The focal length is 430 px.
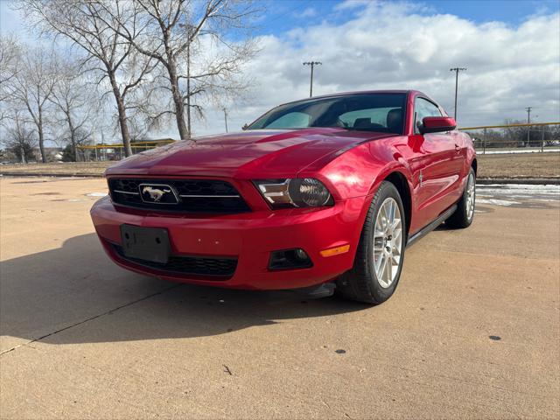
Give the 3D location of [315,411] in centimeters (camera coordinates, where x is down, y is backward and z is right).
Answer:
(78, -168, 14)

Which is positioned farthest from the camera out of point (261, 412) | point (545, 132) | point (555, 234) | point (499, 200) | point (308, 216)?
point (545, 132)

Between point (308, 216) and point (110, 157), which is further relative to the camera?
point (110, 157)

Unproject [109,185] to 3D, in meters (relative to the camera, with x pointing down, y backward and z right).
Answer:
(-0.16, -2.92, -1.15)

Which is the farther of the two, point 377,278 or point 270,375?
point 377,278

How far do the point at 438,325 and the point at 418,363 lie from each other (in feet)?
1.56

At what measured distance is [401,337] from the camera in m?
2.28

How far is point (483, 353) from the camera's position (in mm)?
2102

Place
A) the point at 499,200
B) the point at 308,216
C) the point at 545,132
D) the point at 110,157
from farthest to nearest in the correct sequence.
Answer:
1. the point at 110,157
2. the point at 545,132
3. the point at 499,200
4. the point at 308,216

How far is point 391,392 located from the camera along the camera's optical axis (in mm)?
1797

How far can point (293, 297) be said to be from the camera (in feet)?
9.43

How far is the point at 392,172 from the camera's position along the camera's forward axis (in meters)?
2.78

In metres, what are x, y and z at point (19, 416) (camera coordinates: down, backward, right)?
(0.82, -1.71, -1.03)

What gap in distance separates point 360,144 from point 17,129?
5461cm

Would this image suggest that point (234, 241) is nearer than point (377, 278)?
Yes

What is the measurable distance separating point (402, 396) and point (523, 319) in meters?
1.15

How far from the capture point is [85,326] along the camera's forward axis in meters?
2.50

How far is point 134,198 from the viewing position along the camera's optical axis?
8.86 feet

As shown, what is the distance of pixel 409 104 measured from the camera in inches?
138

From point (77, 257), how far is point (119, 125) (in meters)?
21.3

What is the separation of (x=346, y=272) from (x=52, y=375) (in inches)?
61.4

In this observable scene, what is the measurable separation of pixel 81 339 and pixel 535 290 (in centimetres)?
287

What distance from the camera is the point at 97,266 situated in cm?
369
